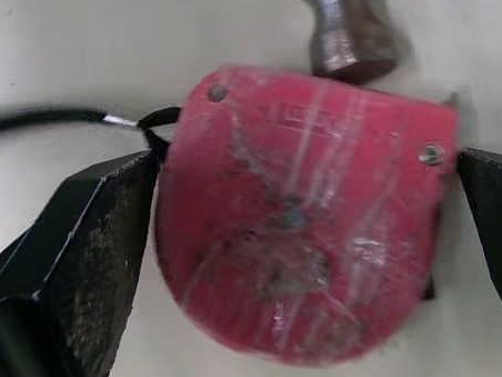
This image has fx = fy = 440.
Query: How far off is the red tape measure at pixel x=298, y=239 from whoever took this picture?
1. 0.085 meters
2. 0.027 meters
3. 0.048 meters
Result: 1. 0.085 meters
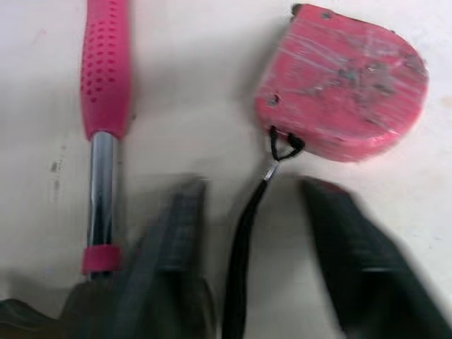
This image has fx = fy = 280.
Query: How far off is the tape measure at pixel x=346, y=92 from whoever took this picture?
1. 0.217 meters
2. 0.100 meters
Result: 2. 0.100 meters
